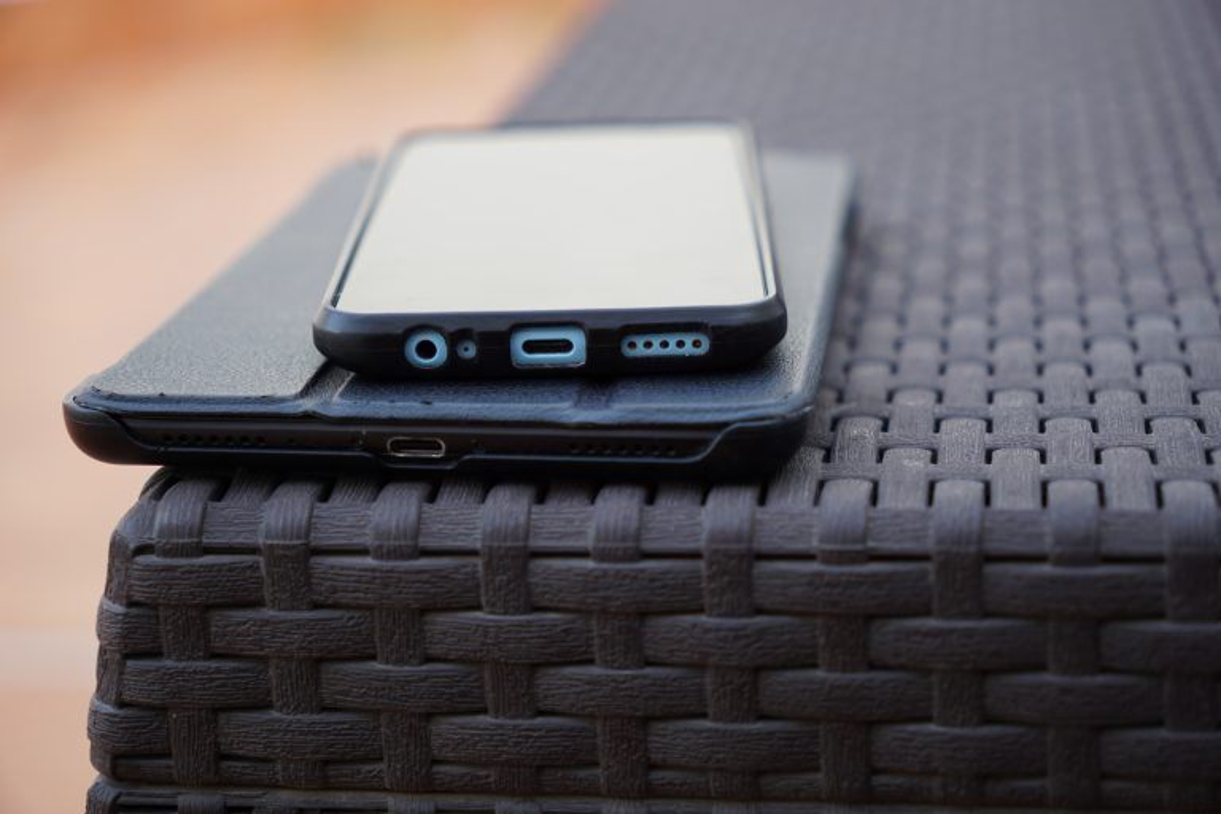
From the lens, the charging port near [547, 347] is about 383 mm away.
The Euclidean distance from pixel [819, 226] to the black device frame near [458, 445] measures 130 mm.
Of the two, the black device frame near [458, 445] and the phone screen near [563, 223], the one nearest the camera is the black device frame.
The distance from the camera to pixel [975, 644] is 360 mm.
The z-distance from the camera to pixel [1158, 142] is 569 mm.
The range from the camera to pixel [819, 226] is 478 mm.
